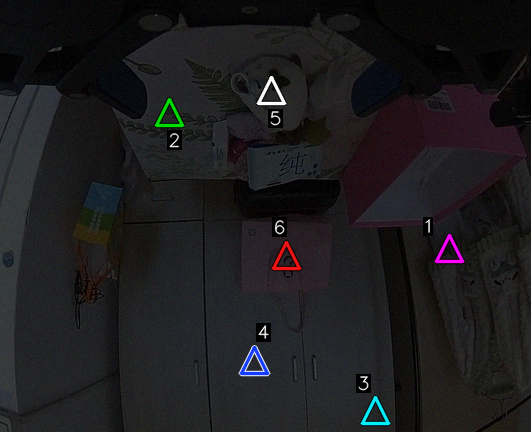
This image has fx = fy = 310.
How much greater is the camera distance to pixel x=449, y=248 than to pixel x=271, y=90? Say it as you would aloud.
eighty-nine centimetres
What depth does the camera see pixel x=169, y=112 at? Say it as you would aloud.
forty-one centimetres
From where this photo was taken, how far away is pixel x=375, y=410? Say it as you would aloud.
one hundred one centimetres
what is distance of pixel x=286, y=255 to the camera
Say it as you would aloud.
one hundred nine centimetres
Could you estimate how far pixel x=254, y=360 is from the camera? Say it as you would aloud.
one hundred eight centimetres
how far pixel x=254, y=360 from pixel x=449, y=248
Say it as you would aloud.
ninety-one centimetres
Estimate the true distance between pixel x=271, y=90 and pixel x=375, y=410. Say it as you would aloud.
one hundred twenty centimetres
